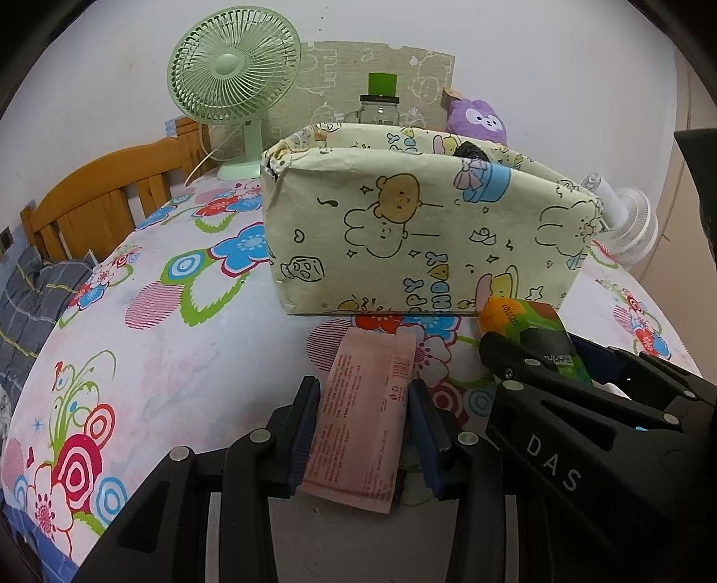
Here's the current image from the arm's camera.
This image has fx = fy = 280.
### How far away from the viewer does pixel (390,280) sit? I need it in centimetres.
about 14.5 centimeters

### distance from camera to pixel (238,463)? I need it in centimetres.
about 6.2 centimeters

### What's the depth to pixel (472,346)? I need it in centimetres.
about 15.3 centimeters

